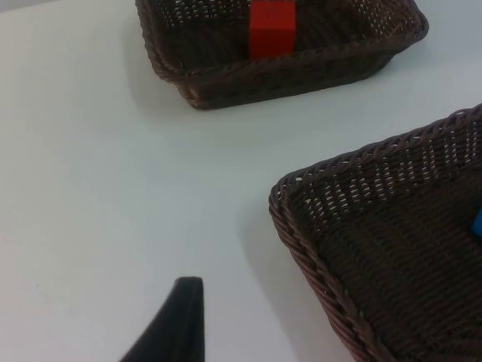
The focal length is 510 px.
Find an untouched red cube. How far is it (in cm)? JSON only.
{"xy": [272, 18], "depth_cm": 55.3}
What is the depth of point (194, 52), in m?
0.608
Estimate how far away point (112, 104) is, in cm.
58.0
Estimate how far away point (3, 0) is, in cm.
70.0
